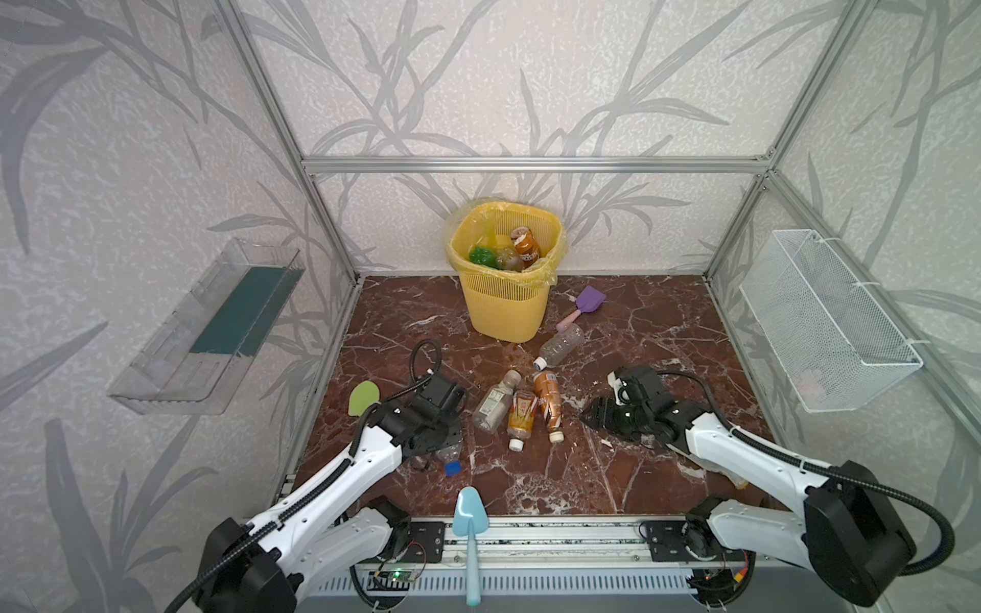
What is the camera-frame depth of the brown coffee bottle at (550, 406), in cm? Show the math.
Edges: (544, 370), (555, 443)
Physical size ~ 16.9 cm
Size in the image = sqrt((555 - 544)**2 + (443 - 370)**2) = 74 px
Focal length ~ 380 px
Distance from the camera = focal length * physical size / size in the image = 380 * 16.9 / 74 = 86.8 cm
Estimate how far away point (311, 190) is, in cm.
100.1
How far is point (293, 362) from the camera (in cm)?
96.7
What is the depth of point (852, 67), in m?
0.759
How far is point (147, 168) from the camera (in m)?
0.588
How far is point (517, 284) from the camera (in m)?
0.857
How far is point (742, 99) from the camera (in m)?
0.874
